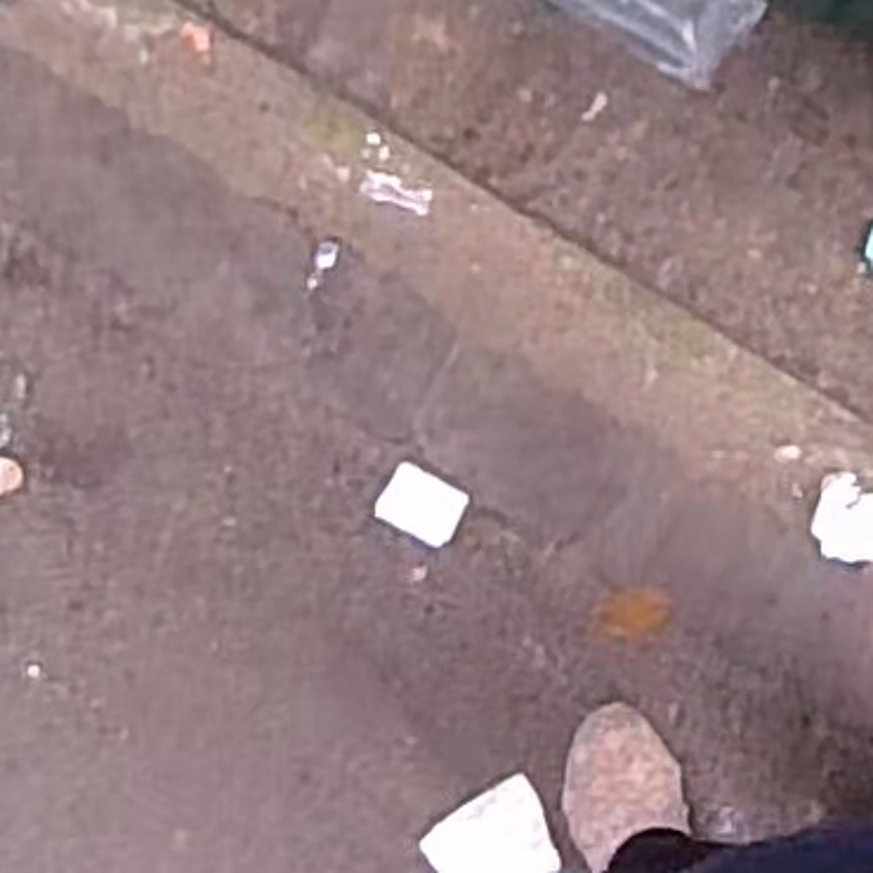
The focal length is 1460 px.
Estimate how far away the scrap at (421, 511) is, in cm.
129.8
